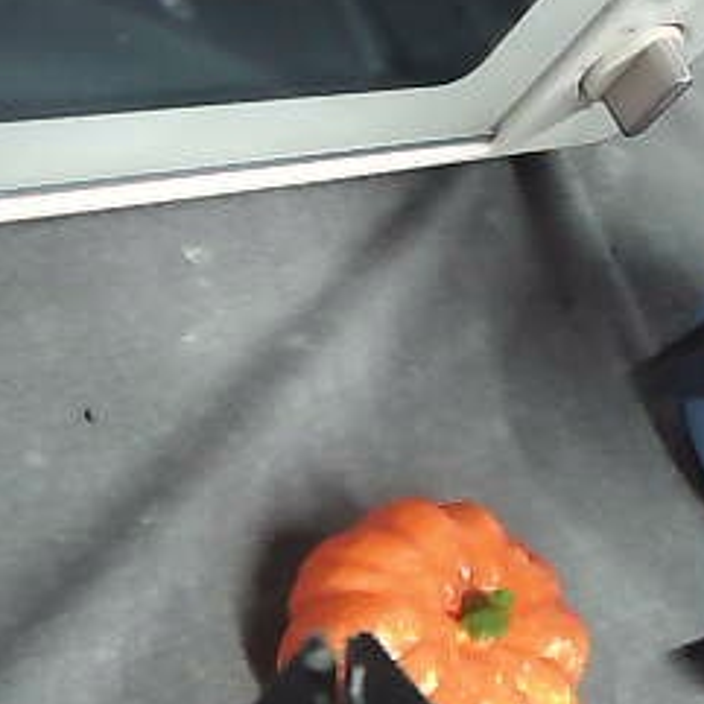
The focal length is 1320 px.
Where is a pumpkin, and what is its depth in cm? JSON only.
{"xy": [442, 635], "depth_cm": 34.5}
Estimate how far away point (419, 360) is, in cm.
45.0
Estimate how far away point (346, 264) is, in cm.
45.6
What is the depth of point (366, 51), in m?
0.393
